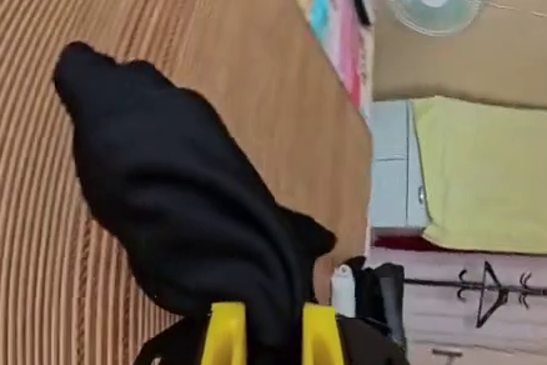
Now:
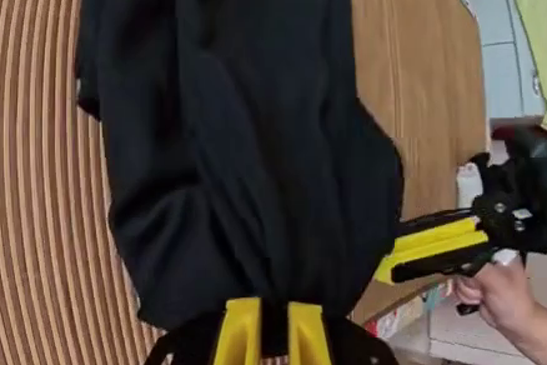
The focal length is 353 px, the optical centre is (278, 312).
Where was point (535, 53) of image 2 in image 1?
[424, 169]
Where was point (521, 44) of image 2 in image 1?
[413, 161]
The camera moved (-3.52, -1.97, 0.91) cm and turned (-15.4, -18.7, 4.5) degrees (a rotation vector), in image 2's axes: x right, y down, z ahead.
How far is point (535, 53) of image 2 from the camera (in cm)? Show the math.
In image 1: (424, 169)
Lens distortion: too large to triangulate
Estimated depth ≈ 129.3 cm
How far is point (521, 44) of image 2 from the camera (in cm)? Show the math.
In image 1: (413, 161)
Lens distortion: too large to triangulate
Estimated depth ≈ 133.0 cm
